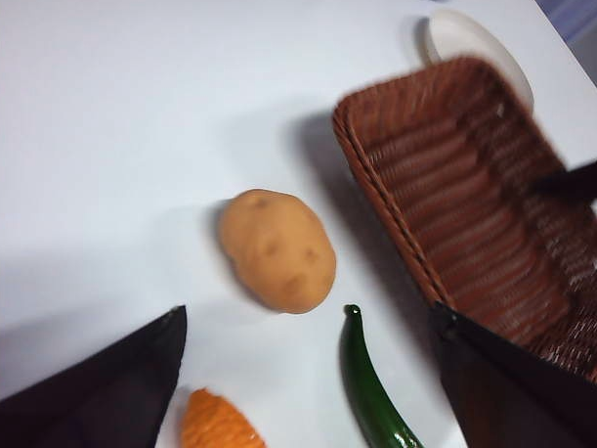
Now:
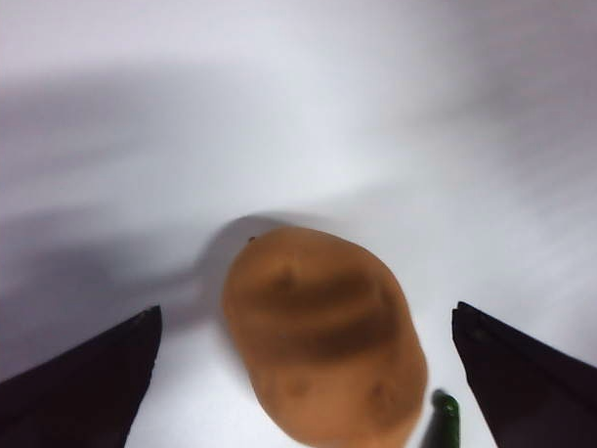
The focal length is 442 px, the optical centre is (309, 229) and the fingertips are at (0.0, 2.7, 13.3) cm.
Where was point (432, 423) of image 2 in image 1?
[345, 326]
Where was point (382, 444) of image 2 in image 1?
[314, 283]
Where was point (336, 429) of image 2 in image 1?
[290, 271]
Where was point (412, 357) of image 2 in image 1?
[326, 243]
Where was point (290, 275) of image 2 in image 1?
[262, 201]
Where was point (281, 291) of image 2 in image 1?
[258, 208]
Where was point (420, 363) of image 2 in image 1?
[330, 250]
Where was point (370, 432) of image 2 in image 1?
[308, 276]
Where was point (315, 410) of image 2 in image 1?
[279, 259]
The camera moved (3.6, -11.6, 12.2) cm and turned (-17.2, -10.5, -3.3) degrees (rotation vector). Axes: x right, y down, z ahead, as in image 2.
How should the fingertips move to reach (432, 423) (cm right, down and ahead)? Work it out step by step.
In image 1: (345, 326)
Lens distortion: small
With the camera's turn undone = (345, 326) rotated by (17.2, 10.5, 3.3) degrees = (426, 197)
Shift in y = 197 - 423 = -226 px
Pixels from centre = 197 - 229 = -32 px
Depth = (focal length × move down - pixels from centre × move ahead) / shift = (442 × (-11.6) - (-32) × 12.2) / (-226) = (-5127.2 - (-390.4)) / (-226) = -4736.8 / (-226) = 21.0 cm
Right of the camera = (x - centre x) × depth / focal length = (432 - 309) × 21.0 / 442 = 5.8 cm
Down from the camera = (y - centre y) × depth / focal length = (423 - 229) × 21.0 / 442 = 9.2 cm
Offset = (right, down, depth) - fingertips = (5.8, 9.2, 21.0) - (0.0, 2.7, 13.3) = (5.8, 6.5, 7.7) cm
Would the fingertips close on that exact spot? no
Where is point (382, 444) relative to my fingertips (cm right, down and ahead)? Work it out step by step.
In image 1: (314, 283)
Lens distortion: small
With the camera's turn undone = (314, 283) rotated by (17.2, 10.5, 3.3) degrees = (398, 151)
Shift in y = 151 - 444 = -293 px
Pixels from centre = 151 - 229 = -78 px
Depth = (focal length × move down - pixels from centre × move ahead) / shift = (442 × (-11.6) - (-78) × 12.2) / (-293) = (-5127.2 - (-951.6)) / (-293) = -4175.6 / (-293) = 14.3 cm
Right of the camera = (x - centre x) × depth / focal length = (382 - 309) × 14.3 / 442 = 2.4 cm
Down from the camera = (y - centre y) × depth / focal length = (444 - 229) × 14.3 / 442 = 7.0 cm
Offset = (right, down, depth) - fingertips = (2.4, 7.0, 14.3) - (0.0, 2.7, 13.3) = (2.4, 4.3, 1.0) cm
Would the fingertips close on that exact spot? no
